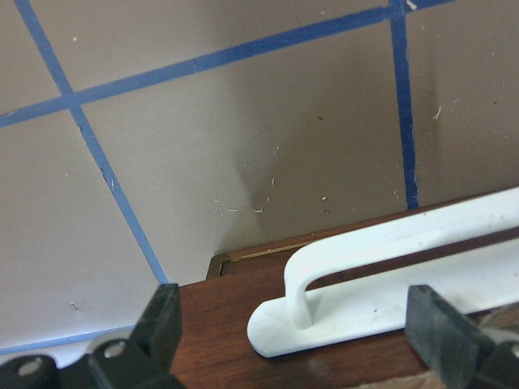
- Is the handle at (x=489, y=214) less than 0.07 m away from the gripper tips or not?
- no
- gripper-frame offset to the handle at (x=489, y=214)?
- right 0.087 m, up 0.027 m, forward 0.015 m
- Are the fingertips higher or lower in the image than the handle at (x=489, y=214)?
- lower
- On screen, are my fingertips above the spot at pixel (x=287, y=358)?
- yes
